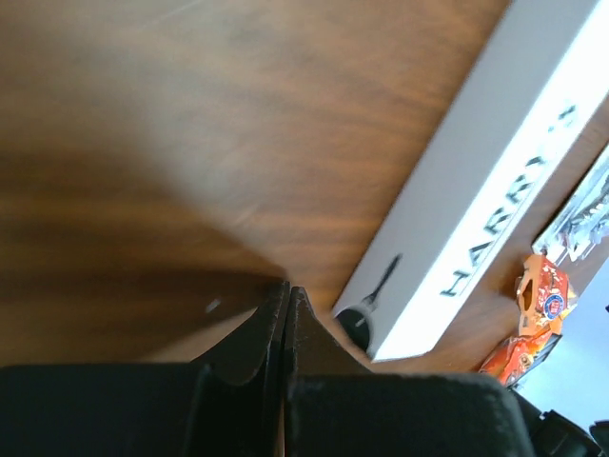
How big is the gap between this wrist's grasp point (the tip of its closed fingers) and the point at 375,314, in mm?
42

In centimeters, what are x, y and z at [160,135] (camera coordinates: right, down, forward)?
(-3.8, -2.4, 9.3)

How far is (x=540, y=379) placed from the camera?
81.1cm

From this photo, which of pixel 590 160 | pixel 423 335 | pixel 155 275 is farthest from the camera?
pixel 590 160

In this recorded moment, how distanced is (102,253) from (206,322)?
49 millimetres

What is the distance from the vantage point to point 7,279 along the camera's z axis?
8.8cm

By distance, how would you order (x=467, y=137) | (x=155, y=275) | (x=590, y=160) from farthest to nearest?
1. (x=590, y=160)
2. (x=467, y=137)
3. (x=155, y=275)

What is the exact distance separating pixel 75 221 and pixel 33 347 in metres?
0.04

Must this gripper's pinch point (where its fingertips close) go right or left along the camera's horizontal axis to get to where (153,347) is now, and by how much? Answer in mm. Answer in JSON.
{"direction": "left", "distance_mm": 45}

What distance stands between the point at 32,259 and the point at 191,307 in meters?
0.05

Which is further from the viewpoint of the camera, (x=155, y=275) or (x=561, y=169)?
(x=561, y=169)

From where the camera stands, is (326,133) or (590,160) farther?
(590,160)

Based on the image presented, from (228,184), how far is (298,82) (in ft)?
0.12

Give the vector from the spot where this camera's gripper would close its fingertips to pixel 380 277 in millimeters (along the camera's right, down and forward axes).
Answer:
(39, -4, 18)

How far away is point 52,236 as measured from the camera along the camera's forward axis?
8.9 centimetres

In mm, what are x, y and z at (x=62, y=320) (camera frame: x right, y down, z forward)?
(-69, 24, 101)

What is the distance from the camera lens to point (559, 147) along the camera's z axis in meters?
0.16

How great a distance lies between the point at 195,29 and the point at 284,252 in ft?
0.27

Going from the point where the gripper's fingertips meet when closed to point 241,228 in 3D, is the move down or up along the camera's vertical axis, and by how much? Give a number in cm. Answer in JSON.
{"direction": "up", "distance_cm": 2.5}

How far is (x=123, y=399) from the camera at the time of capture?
3.1cm

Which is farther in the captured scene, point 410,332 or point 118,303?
point 410,332

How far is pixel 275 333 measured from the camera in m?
0.09

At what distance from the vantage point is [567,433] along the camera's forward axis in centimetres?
50.2

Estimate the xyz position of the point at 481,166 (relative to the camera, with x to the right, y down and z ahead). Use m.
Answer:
(0.067, -0.026, 0.146)

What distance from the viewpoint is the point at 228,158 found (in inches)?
4.25

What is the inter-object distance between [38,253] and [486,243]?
0.17 m

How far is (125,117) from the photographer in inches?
3.39
